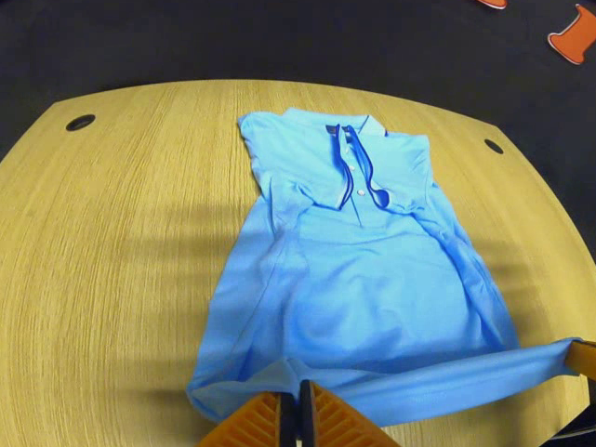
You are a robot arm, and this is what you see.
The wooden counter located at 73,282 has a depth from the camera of 23 cm.
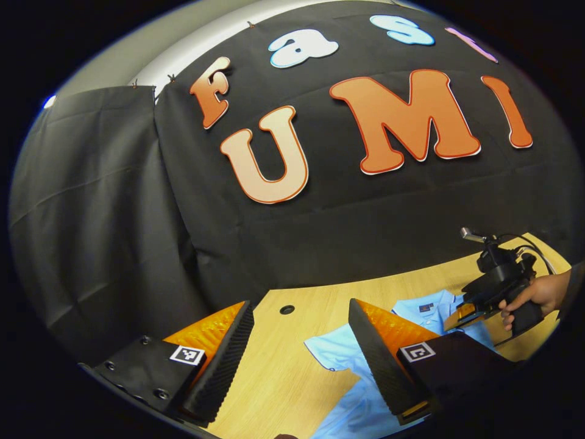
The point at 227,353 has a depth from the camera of 8 cm.
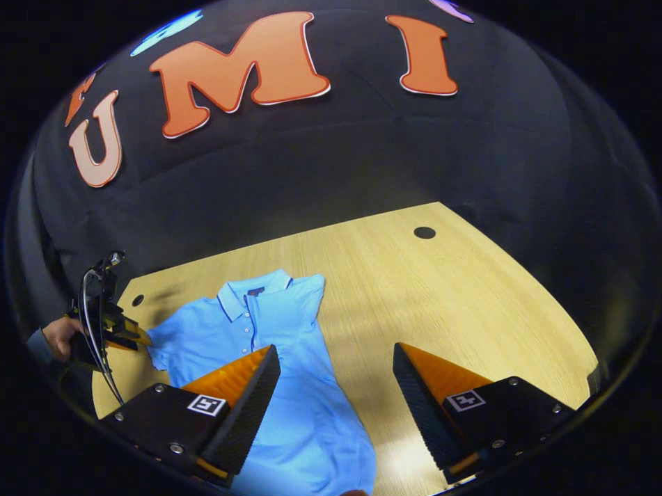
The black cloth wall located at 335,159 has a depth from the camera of 45 cm.
